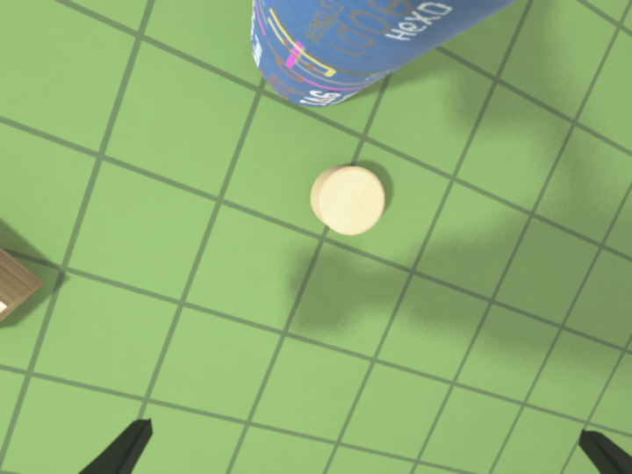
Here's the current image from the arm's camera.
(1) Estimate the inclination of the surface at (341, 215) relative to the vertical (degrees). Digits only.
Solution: 90
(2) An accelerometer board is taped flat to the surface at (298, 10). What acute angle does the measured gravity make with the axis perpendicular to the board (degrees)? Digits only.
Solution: 90
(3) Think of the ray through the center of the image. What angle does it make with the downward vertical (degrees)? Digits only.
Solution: 16
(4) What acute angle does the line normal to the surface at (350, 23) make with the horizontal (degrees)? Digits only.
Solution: 0
